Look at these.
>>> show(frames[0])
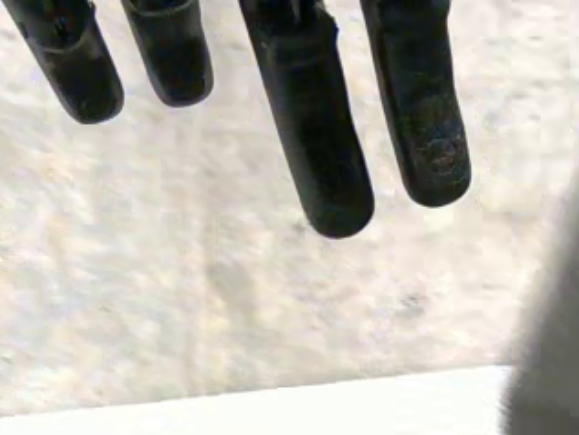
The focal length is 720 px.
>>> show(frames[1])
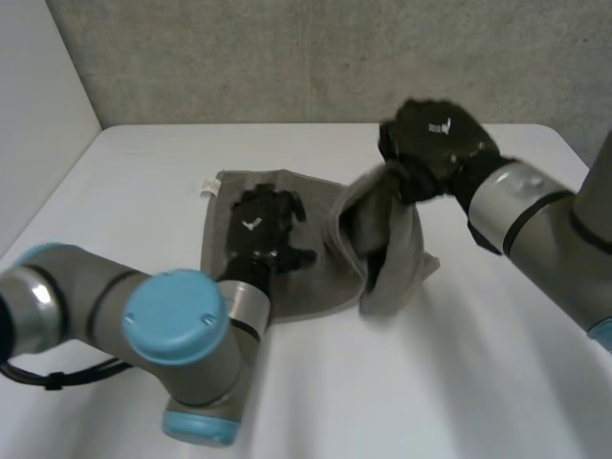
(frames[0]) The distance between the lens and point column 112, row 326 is 26 in.
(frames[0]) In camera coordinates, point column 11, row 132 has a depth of 25 in.
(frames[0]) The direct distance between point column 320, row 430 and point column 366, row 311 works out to 7 in.
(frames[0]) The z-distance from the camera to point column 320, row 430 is 21 in.
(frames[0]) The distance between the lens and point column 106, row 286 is 26 in.
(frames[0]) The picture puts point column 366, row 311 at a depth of 28 in.
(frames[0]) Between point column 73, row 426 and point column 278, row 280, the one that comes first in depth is point column 73, row 426.
